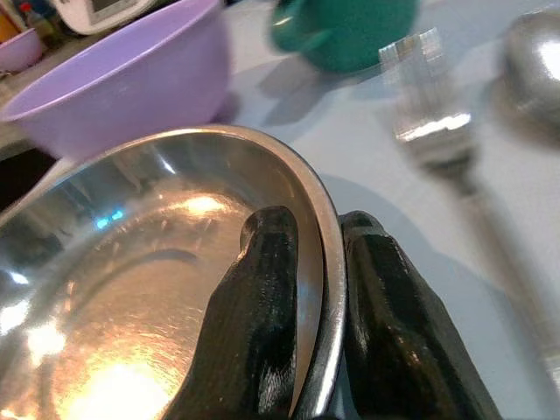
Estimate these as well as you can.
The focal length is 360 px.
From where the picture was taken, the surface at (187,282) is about 14.2 cm away.
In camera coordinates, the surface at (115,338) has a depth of 13.6 cm.
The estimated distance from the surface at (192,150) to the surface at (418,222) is 9.7 cm.
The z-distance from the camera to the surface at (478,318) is 8.7 cm.
